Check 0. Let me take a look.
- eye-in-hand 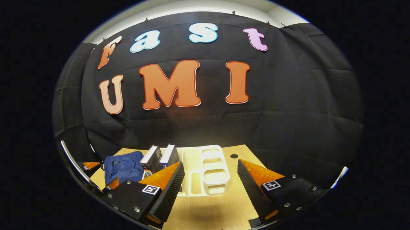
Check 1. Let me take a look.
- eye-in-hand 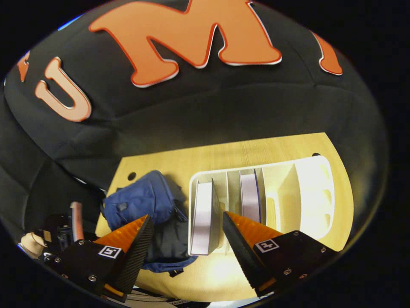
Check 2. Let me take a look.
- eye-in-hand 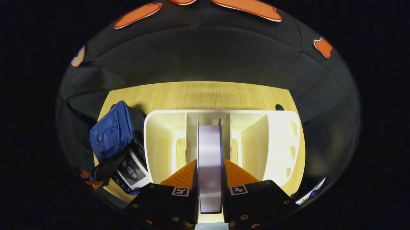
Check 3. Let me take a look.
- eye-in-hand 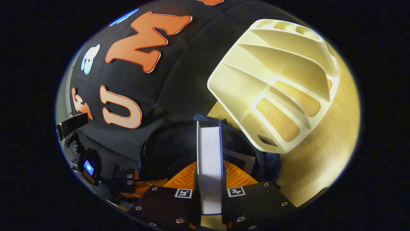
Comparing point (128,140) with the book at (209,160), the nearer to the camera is the book at (209,160).
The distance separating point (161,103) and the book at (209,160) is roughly 0.454 metres.
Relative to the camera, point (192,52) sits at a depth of 0.354 metres.
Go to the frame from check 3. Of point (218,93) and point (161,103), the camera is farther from point (161,103).
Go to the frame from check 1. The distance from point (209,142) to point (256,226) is 0.515 metres.
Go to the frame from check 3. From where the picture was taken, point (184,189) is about 0.070 metres away.
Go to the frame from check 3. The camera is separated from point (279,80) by 0.245 metres.
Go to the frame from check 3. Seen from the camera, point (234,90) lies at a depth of 0.286 metres.
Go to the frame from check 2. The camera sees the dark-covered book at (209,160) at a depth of 0.120 metres.
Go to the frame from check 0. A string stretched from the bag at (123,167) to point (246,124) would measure 0.943 metres.
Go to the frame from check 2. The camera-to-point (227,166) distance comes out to 0.107 metres.
